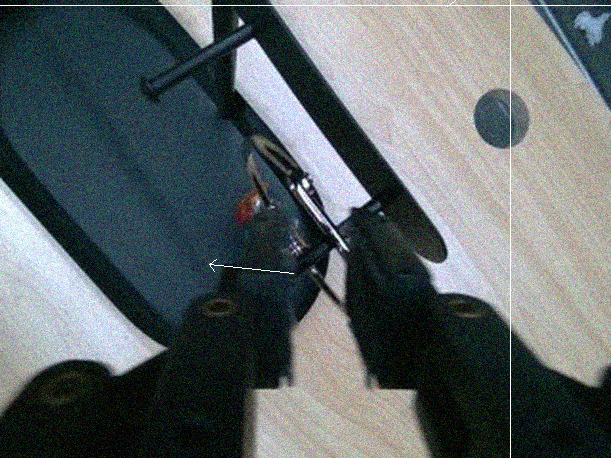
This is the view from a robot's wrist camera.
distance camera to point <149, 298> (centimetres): 29.5
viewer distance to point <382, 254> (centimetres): 8.5
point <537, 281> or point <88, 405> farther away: point <537, 281>
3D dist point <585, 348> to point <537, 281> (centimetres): 7.3
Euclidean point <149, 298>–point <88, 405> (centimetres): 25.7
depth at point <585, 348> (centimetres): 36.5
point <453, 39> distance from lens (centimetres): 34.7
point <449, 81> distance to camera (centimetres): 34.5
